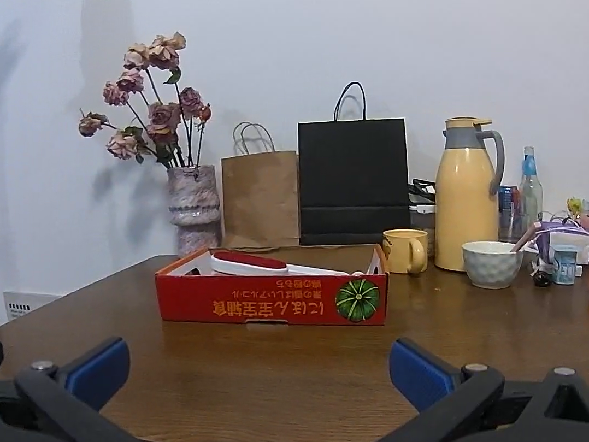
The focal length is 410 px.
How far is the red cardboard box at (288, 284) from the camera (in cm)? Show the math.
True size: about 32.2 cm
Edges: (155, 284), (387, 284)
Size in pixels = 387 - 155 = 232 px
Depth = focal length * true size / size in pixels = 410 * 32.2 / 232 = 56.9 cm
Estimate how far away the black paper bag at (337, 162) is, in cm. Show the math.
True size: about 25.2 cm
Edges: (298, 164), (406, 160)
Size in pixels = sqrt((406 - 298)^2 + (164 - 160)^2) = 108 px
Depth = focal length * true size / size in pixels = 410 * 25.2 / 108 = 95.7 cm
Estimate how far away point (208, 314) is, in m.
0.569
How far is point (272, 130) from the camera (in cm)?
104.0
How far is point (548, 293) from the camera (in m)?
0.564
